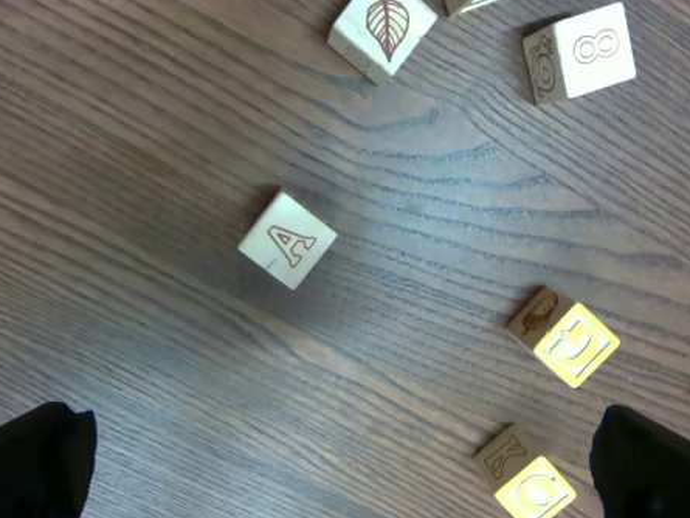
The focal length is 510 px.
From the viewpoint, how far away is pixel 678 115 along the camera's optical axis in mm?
244

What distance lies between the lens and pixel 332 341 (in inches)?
9.75

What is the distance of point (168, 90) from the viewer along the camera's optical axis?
21.8 centimetres

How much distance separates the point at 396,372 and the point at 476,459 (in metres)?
0.066

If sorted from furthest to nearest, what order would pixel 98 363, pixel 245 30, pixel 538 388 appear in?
pixel 538 388
pixel 98 363
pixel 245 30

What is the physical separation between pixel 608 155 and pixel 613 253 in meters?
0.048

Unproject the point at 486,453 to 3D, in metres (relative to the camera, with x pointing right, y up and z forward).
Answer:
(0.072, -0.100, 0.262)

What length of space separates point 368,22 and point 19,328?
20.8cm

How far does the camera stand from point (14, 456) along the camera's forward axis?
0.237 ft

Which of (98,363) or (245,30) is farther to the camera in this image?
(98,363)

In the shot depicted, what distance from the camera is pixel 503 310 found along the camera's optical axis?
254 mm

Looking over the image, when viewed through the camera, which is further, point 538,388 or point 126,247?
point 538,388

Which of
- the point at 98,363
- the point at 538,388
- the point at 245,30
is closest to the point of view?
the point at 245,30

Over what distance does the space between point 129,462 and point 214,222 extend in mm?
130

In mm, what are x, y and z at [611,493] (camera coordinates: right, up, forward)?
(47, -41, 90)

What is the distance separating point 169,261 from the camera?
23.2 cm

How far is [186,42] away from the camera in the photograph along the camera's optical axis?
0.215m

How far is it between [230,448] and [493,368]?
14.0 centimetres

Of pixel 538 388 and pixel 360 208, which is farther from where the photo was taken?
pixel 538 388

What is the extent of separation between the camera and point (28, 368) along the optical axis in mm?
235

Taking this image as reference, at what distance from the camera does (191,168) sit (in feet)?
0.740

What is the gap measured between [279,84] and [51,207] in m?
0.117

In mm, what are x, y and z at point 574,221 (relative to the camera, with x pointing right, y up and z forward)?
(111, 19, 249)
